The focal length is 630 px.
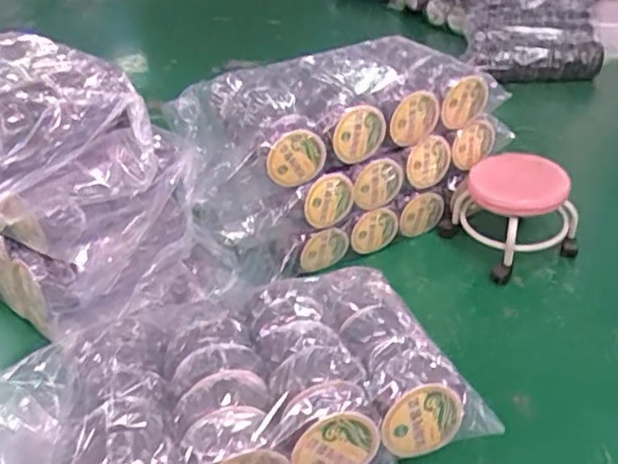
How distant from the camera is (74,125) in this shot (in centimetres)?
136.2

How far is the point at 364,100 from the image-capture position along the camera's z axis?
152.1 cm

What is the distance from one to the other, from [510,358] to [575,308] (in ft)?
0.765

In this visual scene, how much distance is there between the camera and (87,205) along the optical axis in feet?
4.499

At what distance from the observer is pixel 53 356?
4.066 feet

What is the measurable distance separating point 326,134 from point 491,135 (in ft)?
1.658

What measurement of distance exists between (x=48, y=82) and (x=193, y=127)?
0.336m

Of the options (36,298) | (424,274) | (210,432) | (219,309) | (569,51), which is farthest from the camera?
(569,51)

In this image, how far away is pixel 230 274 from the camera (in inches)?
62.40

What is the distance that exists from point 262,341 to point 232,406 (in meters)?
0.167

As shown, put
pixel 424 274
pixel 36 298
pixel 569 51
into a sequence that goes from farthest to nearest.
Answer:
1. pixel 569 51
2. pixel 424 274
3. pixel 36 298

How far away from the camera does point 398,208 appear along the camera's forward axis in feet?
5.731

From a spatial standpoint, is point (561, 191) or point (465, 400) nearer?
point (465, 400)

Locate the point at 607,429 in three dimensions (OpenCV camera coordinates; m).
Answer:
(0.632, 0.417, 1.314)

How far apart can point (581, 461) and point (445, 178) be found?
2.789ft

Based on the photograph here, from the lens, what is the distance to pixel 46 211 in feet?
4.342

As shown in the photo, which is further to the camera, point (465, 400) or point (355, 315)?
point (355, 315)

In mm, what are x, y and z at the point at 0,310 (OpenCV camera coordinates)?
(-890, 225, 1822)

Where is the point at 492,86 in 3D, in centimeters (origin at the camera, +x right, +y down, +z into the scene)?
(47.3, -37.4, 160.0)

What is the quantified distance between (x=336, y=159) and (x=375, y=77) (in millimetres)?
262

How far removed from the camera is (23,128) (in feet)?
4.329

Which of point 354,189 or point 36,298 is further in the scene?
point 354,189

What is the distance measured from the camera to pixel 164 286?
1.579m
